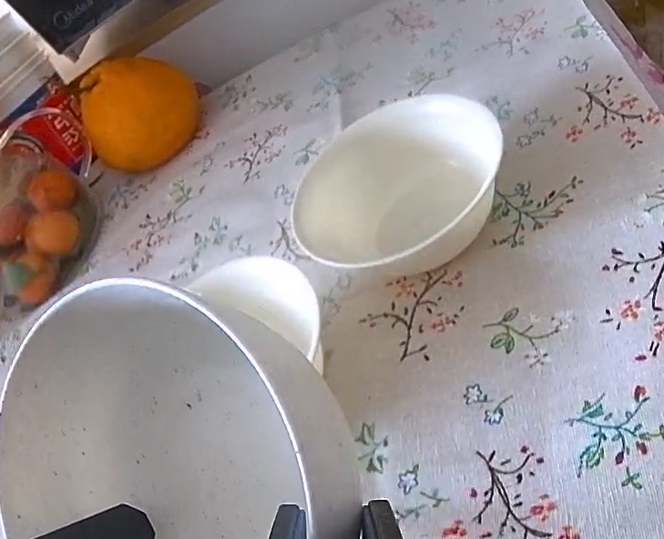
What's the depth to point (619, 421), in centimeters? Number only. 24.3
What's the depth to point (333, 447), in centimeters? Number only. 12.9
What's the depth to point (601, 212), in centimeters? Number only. 30.2
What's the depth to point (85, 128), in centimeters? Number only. 53.7
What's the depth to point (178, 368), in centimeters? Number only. 17.1
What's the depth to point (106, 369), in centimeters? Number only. 16.9
